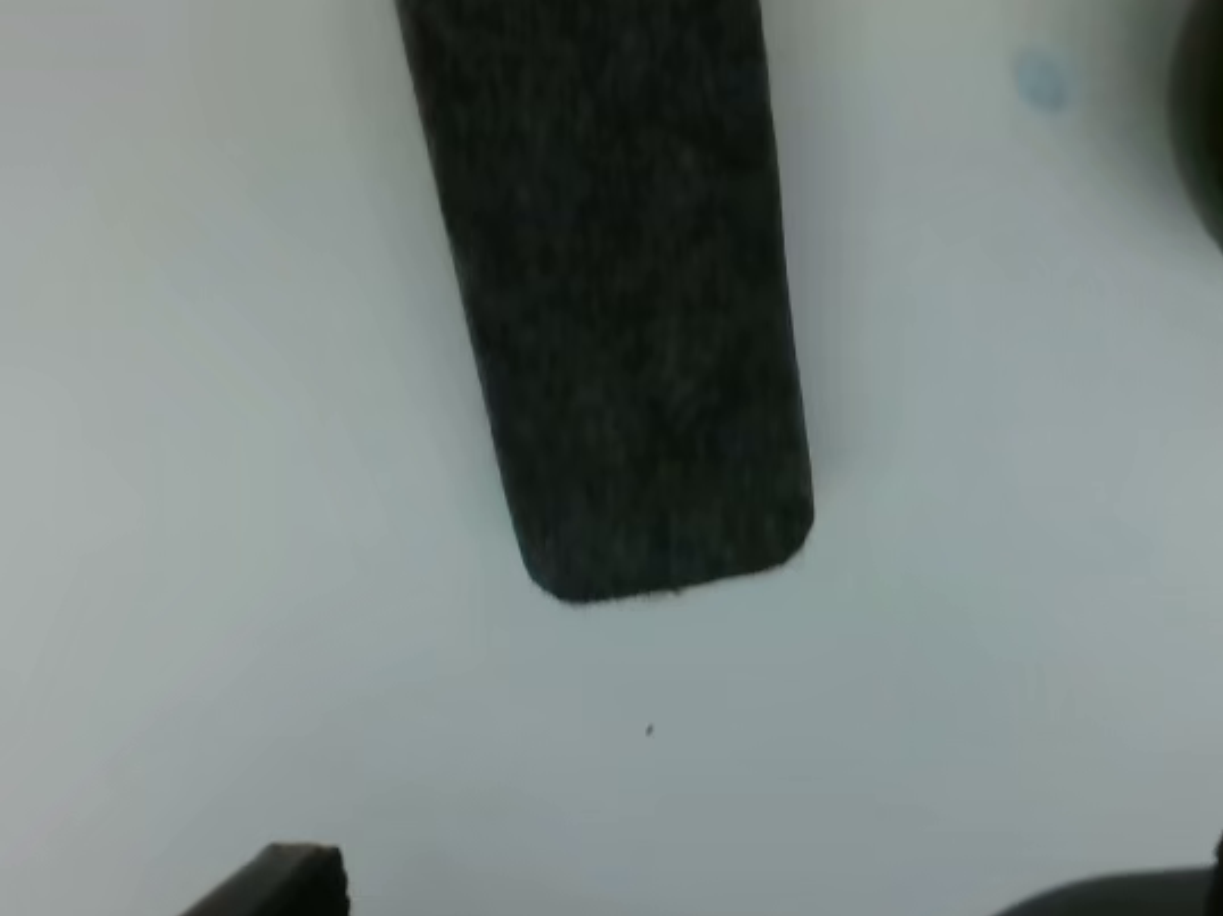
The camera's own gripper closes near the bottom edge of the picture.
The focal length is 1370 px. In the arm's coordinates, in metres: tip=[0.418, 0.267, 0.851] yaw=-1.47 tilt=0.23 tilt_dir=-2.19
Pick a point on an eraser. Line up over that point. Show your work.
Eraser: at (614, 289)
Where the gripper would land: (634, 383)
Error right in the image ~ -0.002 m
Error up in the image ~ 0.015 m
Image right, in the arm's axes = (cos(yaw), sin(yaw)) = (cos(-1.47), sin(-1.47)) = (0.101, -0.995)
Image up, in the arm's axes = (-sin(yaw), cos(yaw)) = (0.995, 0.101)
Move = error right * image right + error up * image up = -0.002 * (0.101, -0.995) + 0.015 * (0.995, 0.101) = (0.015, 0.004) m
Goal = tip + move = (0.418, 0.267) + (0.015, 0.004) = (0.433, 0.271) m
Length of the move = sqrt(0.015**2 + 0.004**2) = 0.016 m
Lined up before moving (within 0.02 m)? 0.016 < 0.02, so yes
